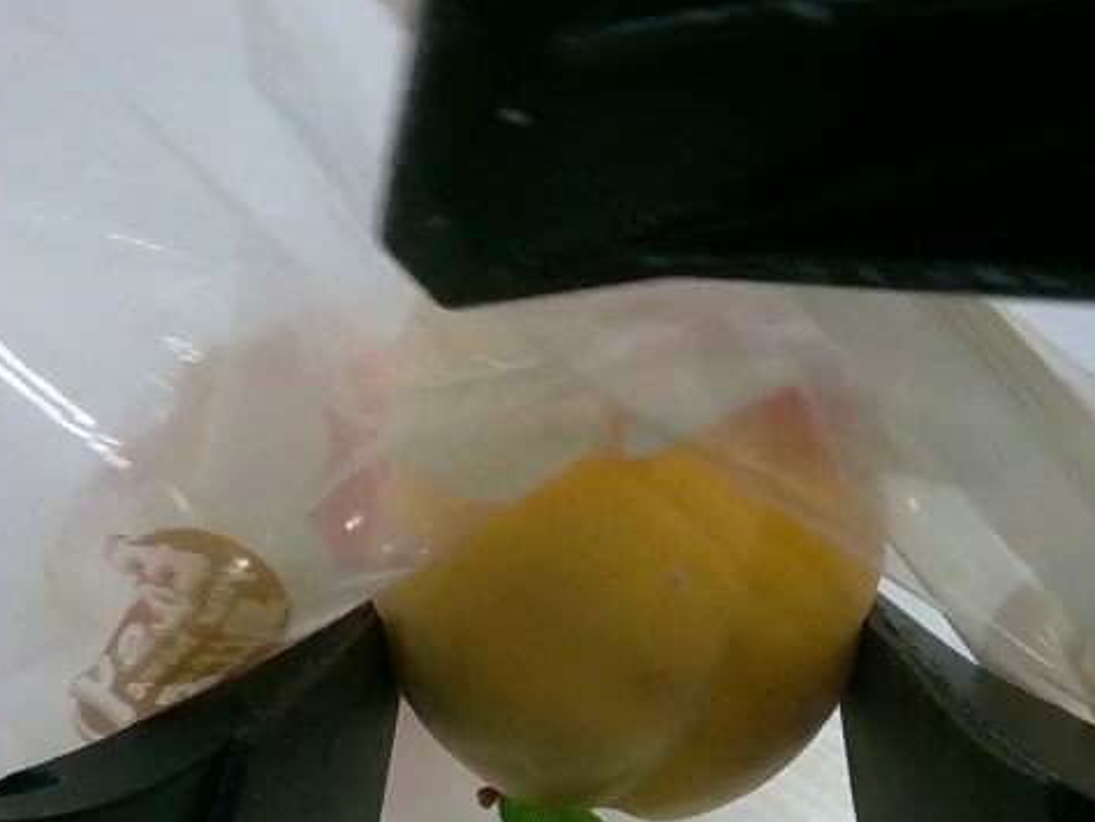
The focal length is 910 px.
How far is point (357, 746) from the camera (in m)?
0.120
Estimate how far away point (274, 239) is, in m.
0.265
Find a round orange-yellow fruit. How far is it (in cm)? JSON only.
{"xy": [633, 642], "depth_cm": 11.2}
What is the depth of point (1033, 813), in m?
0.075
